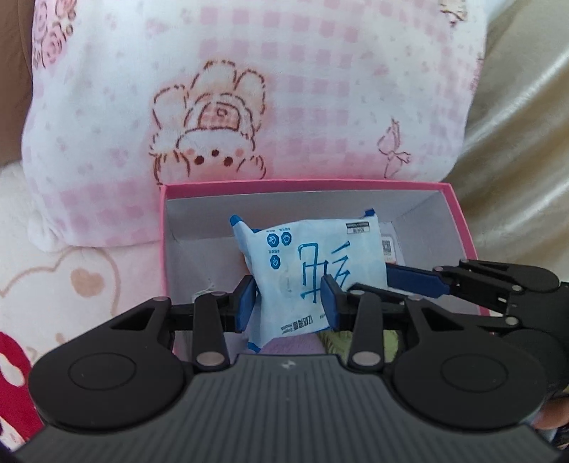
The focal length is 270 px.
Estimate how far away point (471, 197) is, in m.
0.55
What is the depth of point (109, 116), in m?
0.15
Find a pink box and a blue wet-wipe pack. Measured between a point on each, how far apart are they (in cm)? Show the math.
Pink box: pixel (421, 217), depth ≈ 29.2 cm
Blue wet-wipe pack: pixel (287, 258), depth ≈ 15.2 cm
Gap in the image plane ≈ 16.5 cm
Depth gap = 29.2 - 15.2 = 14.0 cm
Straight-line distance = √(gap in the image plane² + depth gap²) = √(16.5² + 14.0²) = 21.6 cm
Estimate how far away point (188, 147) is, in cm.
19.0
